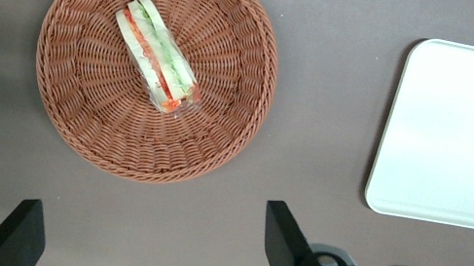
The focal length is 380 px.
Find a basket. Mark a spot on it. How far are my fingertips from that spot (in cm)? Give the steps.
Where the fingertips would meet: pixel (157, 206), depth ≈ 16.3 cm
Basket: pixel (76, 91), depth ≈ 50.2 cm
Forward = object depth − fingertip depth = 50.2 − 16.3 = 33.9 cm
Right of the fingertips ≈ -13.3 cm
Down from the fingertips ≈ -4.4 cm
Total distance = √(forward² + right² + down²) = √(33.9² + (-13.3)² + (-4.4)²) = 36.7 cm
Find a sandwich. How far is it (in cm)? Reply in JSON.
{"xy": [158, 55], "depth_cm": 41.9}
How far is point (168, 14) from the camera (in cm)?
48.8
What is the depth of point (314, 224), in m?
0.574
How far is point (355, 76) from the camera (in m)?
0.525
